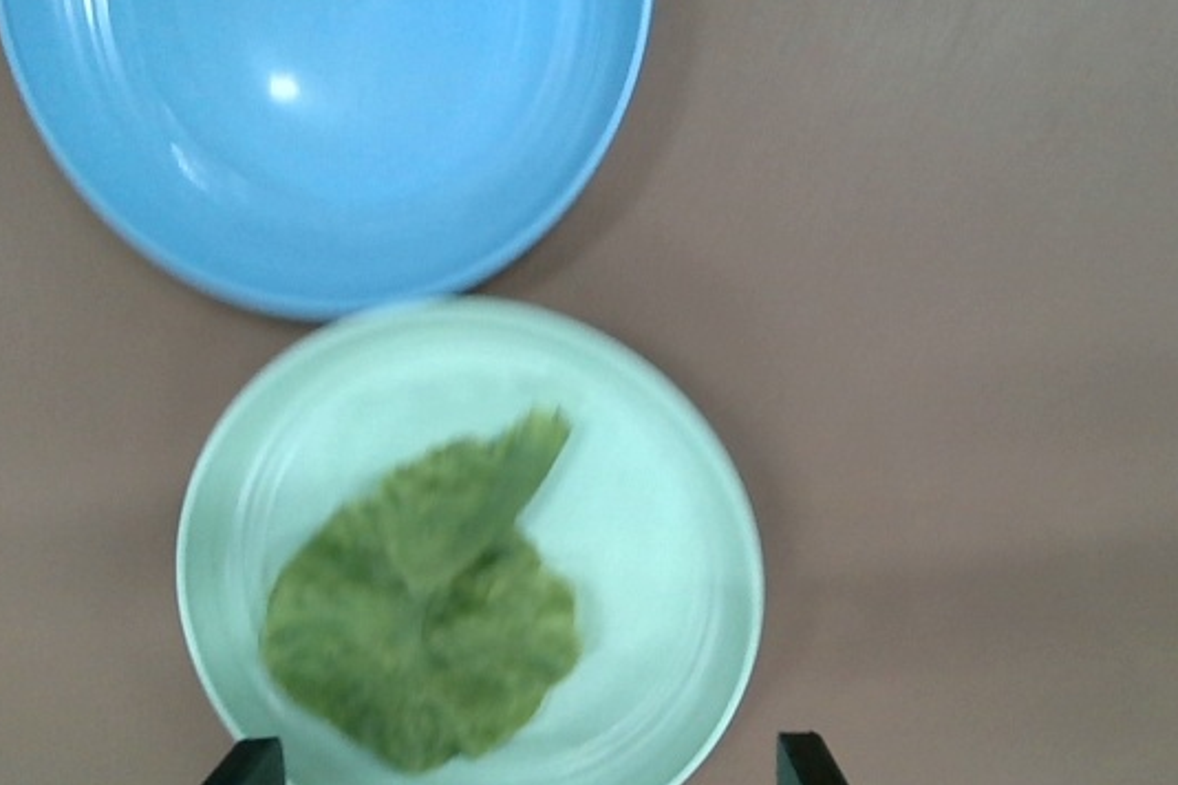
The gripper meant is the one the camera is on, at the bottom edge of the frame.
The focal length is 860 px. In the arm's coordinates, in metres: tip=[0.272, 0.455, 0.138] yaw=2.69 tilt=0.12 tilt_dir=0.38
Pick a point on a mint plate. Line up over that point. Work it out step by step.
Mint plate: pixel (651, 567)
Going straight down, the gripper lands at: (584, 533)
Gap right in the picture ≈ 0.023 m
Gap up in the picture ≈ -0.011 m
Picture right, in the arm's axes = (cos(yaw), sin(yaw)) = (cos(2.69), sin(2.69)) = (-0.900, 0.436)
Picture up, in the arm's axes = (-sin(yaw), cos(yaw)) = (-0.436, -0.900)
Move = gap right · picture right + gap up · picture up = 0.023 · (-0.900, 0.436) + (-0.011) · (-0.436, -0.900) = (-0.016, 0.020) m
New position = tip + move = (0.272, 0.455) + (-0.016, 0.020) = (0.256, 0.475) m
Distance to move = √((-0.016)² + 0.020²) = 0.026 m
Lined up to begin with (within 0.02 m)? 0.026 ≥ 0.02, so no
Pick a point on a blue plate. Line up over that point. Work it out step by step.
Blue plate: pixel (318, 84)
Going straight down, the gripper lands at: (584, 533)
Gap right in the picture ≈ -0.084 m
Gap up in the picture ≈ 0.149 m
Picture right, in the arm's axes = (cos(yaw), sin(yaw)) = (cos(2.69), sin(2.69)) = (-0.900, 0.436)
Picture up, in the arm's axes = (-sin(yaw), cos(yaw)) = (-0.436, -0.900)
Move = gap right · picture right + gap up · picture up = -0.084 · (-0.900, 0.436) + 0.149 · (-0.436, -0.900) = (0.011, -0.171) m
New position = tip + move = (0.272, 0.455) + (0.011, -0.171) = (0.283, 0.284) m
Distance to move = √(0.011² + (-0.171)²) = 0.171 m
Lined up to begin with (within 0.02 m)? 0.171 ≥ 0.02, so no
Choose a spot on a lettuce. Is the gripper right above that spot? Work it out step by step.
Lettuce: pixel (429, 611)
Going straight down, the gripper lands at: (584, 533)
Gap right in the picture ≈ -0.054 m
Gap up in the picture ≈ -0.025 m
Picture right, in the arm's axes = (cos(yaw), sin(yaw)) = (cos(2.69), sin(2.69)) = (-0.900, 0.436)
Picture up, in the arm's axes = (-sin(yaw), cos(yaw)) = (-0.436, -0.900)
Move = gap right · picture right + gap up · picture up = -0.054 · (-0.900, 0.436) + (-0.025) · (-0.436, -0.900) = (0.059, -0.001) m
New position = tip + move = (0.272, 0.455) + (0.059, -0.001) = (0.331, 0.454) m
Distance to move = √(0.059² + (-0.001)²) = 0.059 m
Lined up (within 0.02 m)? 0.059 ≥ 0.02, so no
